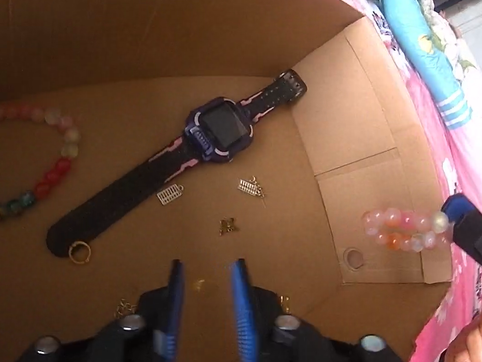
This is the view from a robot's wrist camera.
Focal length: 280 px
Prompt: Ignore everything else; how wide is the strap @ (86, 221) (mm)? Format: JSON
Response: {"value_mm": 20}

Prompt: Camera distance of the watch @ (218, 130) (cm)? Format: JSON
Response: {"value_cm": 19.1}

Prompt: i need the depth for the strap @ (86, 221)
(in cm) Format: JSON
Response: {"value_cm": 15.2}

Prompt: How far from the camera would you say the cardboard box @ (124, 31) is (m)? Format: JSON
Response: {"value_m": 0.128}

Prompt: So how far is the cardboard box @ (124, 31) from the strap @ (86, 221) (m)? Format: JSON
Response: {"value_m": 0.109}

